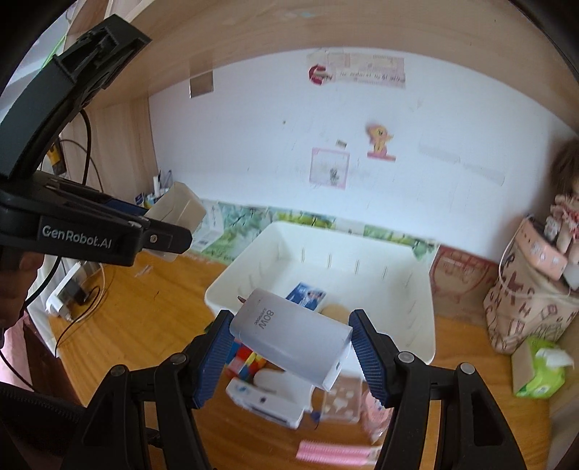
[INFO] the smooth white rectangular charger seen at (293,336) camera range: 3.7 inches.
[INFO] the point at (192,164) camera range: 20.4 inches.
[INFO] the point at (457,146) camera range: 10.1 inches.
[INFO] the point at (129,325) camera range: 13.2 inches.
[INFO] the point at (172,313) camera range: 14.5 inches.
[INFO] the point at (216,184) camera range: 20.5 inches.
